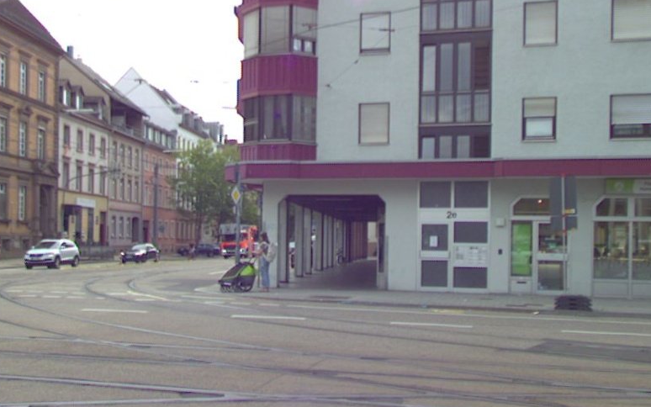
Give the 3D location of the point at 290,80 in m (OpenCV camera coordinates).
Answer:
(-1.13, -3.73, 26.28)

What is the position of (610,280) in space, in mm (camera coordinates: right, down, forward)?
(8083, 2154, 24882)

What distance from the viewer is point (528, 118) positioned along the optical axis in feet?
84.4

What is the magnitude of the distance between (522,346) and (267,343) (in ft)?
12.1

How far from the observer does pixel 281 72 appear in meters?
26.4

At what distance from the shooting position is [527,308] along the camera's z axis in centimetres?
2043

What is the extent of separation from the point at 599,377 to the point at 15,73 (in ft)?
172

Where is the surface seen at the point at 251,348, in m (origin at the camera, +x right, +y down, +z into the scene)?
(-1.00, 1.87, 11.04)

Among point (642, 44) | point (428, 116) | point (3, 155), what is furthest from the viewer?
point (3, 155)

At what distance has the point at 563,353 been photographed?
1179cm

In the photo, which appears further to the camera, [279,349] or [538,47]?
[538,47]

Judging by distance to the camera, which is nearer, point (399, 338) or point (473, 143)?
point (399, 338)

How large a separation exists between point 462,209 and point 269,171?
5911mm

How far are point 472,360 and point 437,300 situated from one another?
1133cm

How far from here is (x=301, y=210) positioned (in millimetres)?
35188

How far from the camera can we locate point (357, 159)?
26.5m

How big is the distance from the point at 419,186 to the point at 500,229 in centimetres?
268

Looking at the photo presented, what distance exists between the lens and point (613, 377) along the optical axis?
961 cm

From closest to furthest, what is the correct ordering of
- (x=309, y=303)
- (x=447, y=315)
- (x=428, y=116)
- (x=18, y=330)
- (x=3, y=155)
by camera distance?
1. (x=18, y=330)
2. (x=447, y=315)
3. (x=309, y=303)
4. (x=428, y=116)
5. (x=3, y=155)

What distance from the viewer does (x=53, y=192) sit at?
6054 cm

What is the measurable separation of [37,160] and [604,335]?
50.4 m

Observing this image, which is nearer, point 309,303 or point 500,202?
point 309,303

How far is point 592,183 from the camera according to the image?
82.1ft
